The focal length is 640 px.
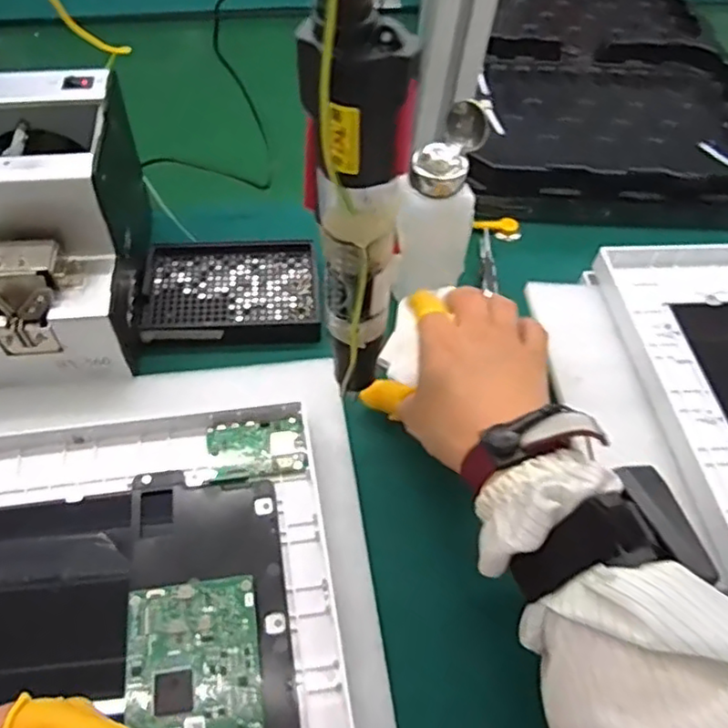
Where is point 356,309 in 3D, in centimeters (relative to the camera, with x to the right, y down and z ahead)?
(-0.5, -2.7, 31.4)

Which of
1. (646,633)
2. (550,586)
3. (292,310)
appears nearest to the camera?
(646,633)

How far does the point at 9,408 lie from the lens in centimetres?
45.4

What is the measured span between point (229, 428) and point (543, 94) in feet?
1.674

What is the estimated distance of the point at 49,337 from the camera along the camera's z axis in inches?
16.41

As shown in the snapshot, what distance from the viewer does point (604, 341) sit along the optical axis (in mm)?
468

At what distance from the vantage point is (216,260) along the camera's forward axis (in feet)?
1.726

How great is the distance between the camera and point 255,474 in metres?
0.416

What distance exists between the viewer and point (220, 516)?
401mm

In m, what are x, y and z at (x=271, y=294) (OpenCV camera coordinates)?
(-0.076, -0.056, 0.507)

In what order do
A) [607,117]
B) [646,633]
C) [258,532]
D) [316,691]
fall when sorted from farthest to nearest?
[607,117], [258,532], [316,691], [646,633]

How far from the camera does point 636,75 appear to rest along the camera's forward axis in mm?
714

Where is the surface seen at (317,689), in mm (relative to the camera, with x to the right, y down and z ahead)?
(-27, 177, 351)

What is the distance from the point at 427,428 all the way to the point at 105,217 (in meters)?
0.250

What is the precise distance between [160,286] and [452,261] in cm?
23.5

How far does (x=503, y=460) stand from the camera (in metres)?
0.338

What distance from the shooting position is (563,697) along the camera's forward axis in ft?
0.956

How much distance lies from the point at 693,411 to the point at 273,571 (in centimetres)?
29.2

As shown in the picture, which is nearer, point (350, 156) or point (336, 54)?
point (336, 54)

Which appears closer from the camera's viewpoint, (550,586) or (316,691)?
(550,586)

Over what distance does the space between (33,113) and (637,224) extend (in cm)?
51.6

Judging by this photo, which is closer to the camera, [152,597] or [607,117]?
[152,597]

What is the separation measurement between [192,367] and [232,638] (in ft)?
0.661
